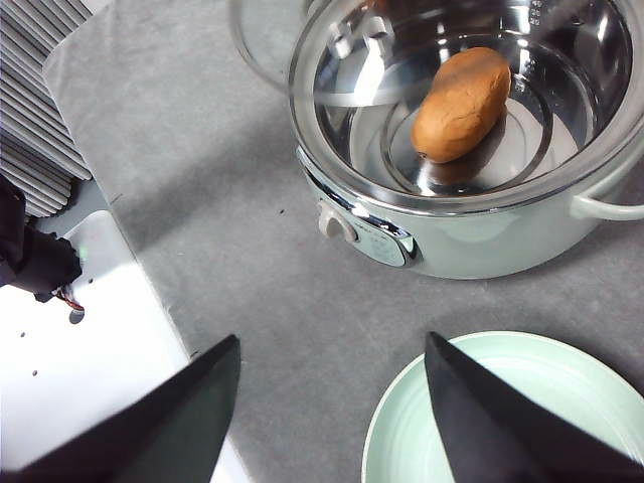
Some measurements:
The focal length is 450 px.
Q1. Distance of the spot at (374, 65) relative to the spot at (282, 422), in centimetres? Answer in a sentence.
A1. A string stretched from the spot at (282, 422) to the spot at (374, 65) would measure 31.5 centimetres.

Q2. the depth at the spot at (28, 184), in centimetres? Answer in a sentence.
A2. The spot at (28, 184) lies at roughly 151.1 centimetres from the camera.

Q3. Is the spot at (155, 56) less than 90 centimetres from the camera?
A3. Yes

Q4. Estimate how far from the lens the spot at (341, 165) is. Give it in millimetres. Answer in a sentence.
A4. From the lens, the spot at (341, 165) is about 303 millimetres away.

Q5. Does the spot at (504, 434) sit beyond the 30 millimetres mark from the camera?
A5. Yes

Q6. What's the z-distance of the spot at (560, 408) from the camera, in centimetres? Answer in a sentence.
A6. The range from the camera to the spot at (560, 408) is 32.0 centimetres.

